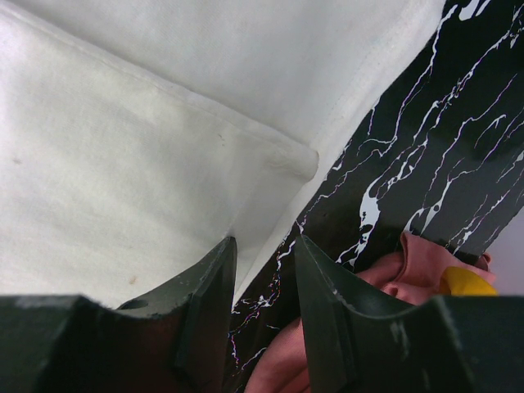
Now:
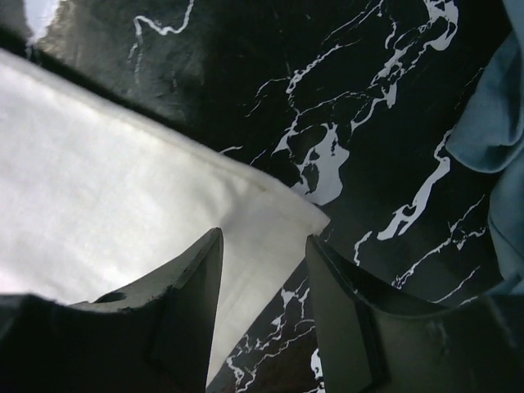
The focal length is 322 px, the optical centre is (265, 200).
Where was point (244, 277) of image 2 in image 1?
[324, 59]
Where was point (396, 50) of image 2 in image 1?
out of view
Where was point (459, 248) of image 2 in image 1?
[511, 46]
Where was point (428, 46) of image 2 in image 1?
out of view
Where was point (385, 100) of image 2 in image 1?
out of view
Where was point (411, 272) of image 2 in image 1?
[470, 74]
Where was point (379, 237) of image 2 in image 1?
[460, 16]
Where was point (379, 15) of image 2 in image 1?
out of view
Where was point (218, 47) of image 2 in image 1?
out of view
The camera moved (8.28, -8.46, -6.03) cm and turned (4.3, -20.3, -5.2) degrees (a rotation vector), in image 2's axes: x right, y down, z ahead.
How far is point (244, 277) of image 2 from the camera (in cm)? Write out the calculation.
Same point in image 1: (324, 59)
Lens distortion: small
With the camera's turn undone = (324, 59) rotated by (-4.3, 20.3, 5.2) degrees = (466, 81)
Disparity in x = 466 − 244 = 222 px
Pixels from centre = 466 − 265 = 201 px
Depth = (focal length × move right − pixels from centre × move ahead) / disparity = (322 × 8.28 − 201 × (-6.03)) / 222 = (2666.16 − (-1212.03)) / 222 = 3878.19 / 222 = 17.5 cm
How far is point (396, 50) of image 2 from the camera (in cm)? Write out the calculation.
Same point in image 1: out of view, so can't triangulate
Estimated depth ≈ 13.0 cm
